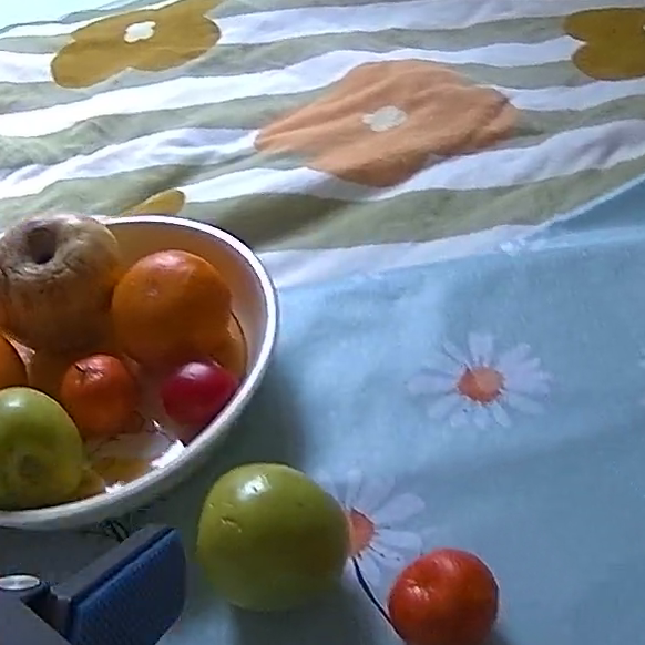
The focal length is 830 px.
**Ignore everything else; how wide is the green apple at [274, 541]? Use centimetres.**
5 centimetres.

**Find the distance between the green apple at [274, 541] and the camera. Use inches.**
11 inches.

